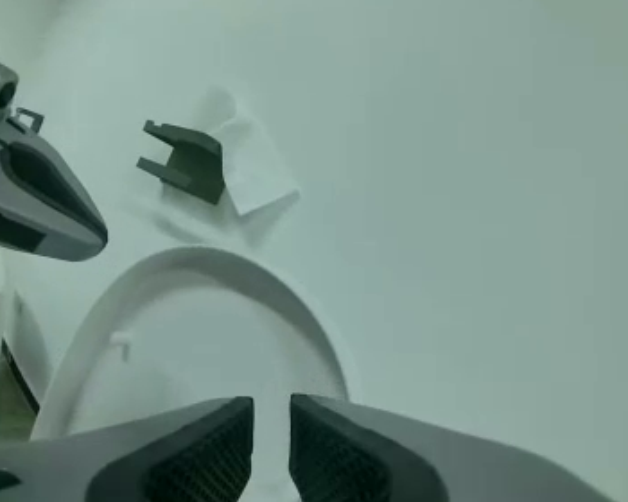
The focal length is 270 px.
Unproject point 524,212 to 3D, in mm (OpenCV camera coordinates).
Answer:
(286, -54, 328)

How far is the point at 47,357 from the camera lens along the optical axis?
1.918ft

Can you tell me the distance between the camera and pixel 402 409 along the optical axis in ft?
1.124

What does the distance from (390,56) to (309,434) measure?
516 mm

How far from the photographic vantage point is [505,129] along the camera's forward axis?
344mm

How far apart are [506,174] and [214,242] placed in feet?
1.527

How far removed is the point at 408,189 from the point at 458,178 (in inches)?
2.82

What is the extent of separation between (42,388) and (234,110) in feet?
3.517

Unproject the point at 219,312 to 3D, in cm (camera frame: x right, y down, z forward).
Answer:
(-9.5, 6.3, 26.0)

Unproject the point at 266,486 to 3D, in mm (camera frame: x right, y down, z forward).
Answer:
(-37, 219, 199)

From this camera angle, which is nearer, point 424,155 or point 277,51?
point 424,155

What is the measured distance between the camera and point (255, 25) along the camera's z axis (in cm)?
48.7

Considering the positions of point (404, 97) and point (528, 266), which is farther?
point (404, 97)

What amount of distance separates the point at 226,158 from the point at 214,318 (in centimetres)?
27.9

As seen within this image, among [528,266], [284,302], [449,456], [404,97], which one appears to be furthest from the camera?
[404,97]

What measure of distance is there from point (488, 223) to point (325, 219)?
0.227 meters

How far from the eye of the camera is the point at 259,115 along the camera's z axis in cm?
45.4

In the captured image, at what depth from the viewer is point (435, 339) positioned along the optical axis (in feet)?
1.130

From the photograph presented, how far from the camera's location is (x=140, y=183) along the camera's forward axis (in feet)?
1.726

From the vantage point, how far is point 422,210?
1.204ft

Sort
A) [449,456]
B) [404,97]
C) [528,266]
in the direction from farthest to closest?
1. [404,97]
2. [528,266]
3. [449,456]

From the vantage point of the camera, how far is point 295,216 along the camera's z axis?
0.417 metres

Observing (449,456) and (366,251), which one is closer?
(449,456)
